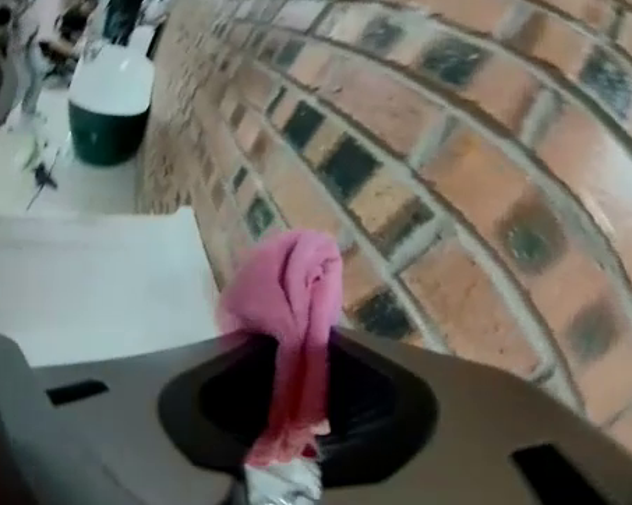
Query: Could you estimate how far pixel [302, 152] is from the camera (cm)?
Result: approximately 19.8 cm
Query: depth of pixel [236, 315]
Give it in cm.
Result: approximately 10.0 cm
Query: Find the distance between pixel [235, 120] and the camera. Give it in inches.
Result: approximately 10.9 in
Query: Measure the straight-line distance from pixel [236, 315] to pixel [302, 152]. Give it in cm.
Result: approximately 16.8 cm
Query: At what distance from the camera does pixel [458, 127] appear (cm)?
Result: approximately 11.1 cm
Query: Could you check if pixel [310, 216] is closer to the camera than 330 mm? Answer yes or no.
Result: yes
